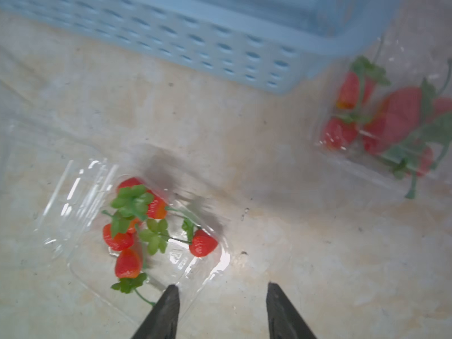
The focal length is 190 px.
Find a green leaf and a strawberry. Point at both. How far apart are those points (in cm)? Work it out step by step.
Green leaf: at (147, 234), depth ~ 15.0 cm
Strawberry: at (203, 245), depth ~ 15.1 cm
Offset across the image ~ 4.5 cm
Depth offset = 15.1 - 15.0 = 0.1 cm
Total distance = sqrt(offset across the image**2 + depth offset**2) = sqrt(4.5**2 + 0.1**2) = 4.5 cm
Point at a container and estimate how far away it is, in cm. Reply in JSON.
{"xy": [435, 33], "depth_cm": 12.5}
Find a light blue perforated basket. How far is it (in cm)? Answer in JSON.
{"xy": [275, 31], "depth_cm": 6.8}
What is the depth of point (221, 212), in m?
0.159
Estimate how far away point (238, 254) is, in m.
0.164
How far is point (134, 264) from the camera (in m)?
0.154
